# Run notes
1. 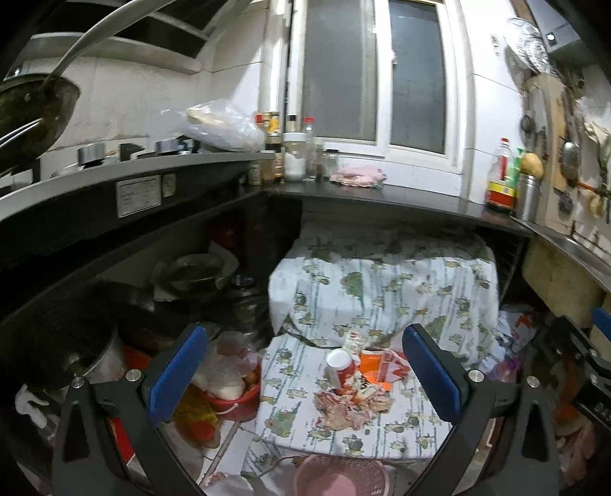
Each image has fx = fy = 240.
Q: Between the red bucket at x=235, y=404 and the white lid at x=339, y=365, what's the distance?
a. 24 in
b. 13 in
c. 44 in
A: b
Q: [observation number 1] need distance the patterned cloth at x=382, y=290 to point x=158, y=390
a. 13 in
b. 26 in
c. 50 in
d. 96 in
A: b
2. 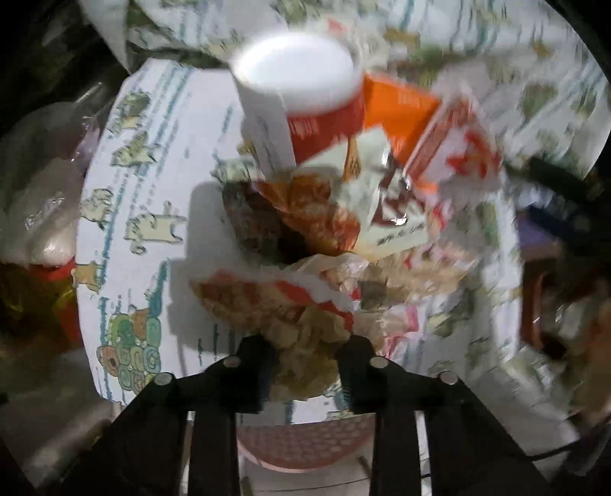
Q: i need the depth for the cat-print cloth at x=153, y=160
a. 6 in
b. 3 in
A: a
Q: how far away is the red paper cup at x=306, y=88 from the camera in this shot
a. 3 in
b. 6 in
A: a
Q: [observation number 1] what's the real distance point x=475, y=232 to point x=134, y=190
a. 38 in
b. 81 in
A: a
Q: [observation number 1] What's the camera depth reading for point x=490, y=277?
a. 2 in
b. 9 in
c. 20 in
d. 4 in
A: c
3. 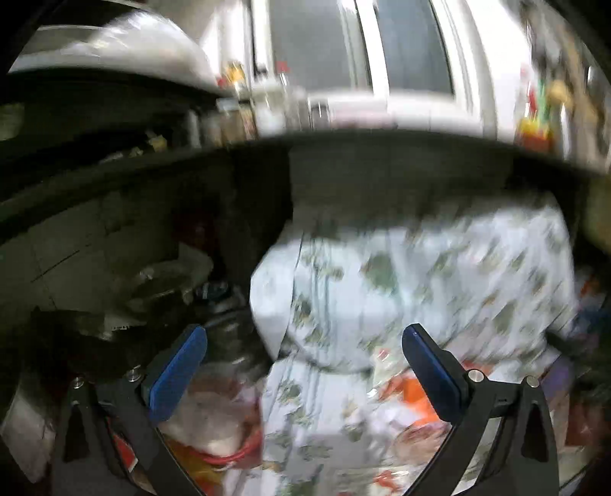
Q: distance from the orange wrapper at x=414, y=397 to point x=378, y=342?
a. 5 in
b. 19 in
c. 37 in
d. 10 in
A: a
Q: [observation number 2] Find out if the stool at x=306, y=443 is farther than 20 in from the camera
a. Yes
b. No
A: b
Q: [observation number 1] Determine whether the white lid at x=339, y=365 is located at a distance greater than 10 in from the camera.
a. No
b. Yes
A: b
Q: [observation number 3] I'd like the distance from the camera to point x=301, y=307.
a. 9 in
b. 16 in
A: b
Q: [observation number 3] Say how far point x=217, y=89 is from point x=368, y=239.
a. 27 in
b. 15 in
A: b
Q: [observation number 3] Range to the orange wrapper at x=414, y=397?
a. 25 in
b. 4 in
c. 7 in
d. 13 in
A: d
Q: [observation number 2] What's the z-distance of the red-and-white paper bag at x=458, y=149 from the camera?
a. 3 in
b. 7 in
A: b
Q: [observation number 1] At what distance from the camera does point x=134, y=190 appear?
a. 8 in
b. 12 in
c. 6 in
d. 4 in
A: a
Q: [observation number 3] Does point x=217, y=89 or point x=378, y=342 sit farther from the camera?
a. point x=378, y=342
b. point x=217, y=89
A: a
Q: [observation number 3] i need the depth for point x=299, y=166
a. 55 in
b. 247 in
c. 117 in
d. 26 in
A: d
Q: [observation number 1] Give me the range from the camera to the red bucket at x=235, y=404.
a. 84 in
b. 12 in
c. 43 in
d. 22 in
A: d
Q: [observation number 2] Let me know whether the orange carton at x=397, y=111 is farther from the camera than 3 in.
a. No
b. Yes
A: b
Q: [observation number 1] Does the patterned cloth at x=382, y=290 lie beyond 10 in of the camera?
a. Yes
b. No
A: a
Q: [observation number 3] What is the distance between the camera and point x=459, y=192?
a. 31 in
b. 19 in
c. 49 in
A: b
